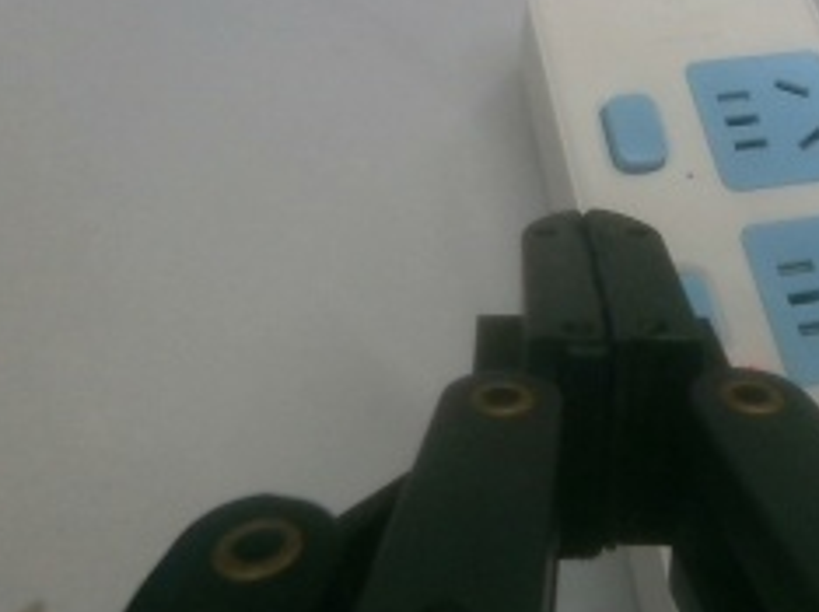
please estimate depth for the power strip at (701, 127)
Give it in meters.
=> It's about 0.167 m away.
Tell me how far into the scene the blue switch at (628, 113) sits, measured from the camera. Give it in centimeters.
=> I'd say 16.6 cm.
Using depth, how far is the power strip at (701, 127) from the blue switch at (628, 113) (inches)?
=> ~0.7 in
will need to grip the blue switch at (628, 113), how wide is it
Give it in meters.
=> Close to 0.012 m.
